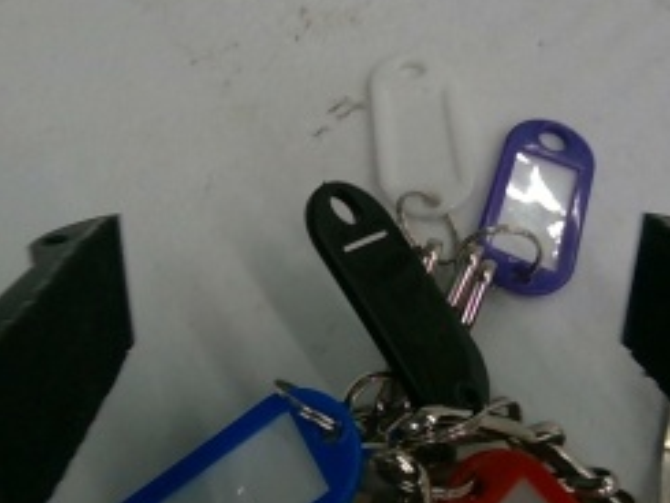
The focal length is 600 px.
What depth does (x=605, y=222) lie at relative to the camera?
136 millimetres

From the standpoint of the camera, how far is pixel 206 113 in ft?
0.470

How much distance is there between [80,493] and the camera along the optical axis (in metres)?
0.105

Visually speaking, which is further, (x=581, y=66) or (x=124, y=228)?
(x=581, y=66)

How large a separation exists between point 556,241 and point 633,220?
21 millimetres

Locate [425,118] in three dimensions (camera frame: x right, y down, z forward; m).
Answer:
(0.022, -0.032, 0.145)

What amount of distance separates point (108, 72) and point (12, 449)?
0.362 feet

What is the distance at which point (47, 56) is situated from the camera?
0.488ft

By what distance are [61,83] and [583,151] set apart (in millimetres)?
130

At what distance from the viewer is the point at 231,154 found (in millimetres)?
138

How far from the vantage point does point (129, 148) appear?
0.138 meters

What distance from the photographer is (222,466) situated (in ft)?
0.326

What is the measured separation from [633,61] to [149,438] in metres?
0.150

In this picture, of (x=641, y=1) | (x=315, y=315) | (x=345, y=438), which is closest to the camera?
(x=345, y=438)

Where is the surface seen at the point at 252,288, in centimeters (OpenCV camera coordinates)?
(-1.7, 0.8, 12.4)

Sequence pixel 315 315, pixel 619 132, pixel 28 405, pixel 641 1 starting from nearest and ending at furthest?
pixel 28 405 < pixel 315 315 < pixel 619 132 < pixel 641 1

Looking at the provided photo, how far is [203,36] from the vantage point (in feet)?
0.506

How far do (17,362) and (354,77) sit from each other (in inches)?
4.36

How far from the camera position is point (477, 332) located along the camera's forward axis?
12.3 cm

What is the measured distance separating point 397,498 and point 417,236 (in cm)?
5.7

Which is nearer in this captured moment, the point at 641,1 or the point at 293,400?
the point at 293,400

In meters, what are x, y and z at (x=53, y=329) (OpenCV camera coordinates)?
(-0.034, 0.009, 0.071)
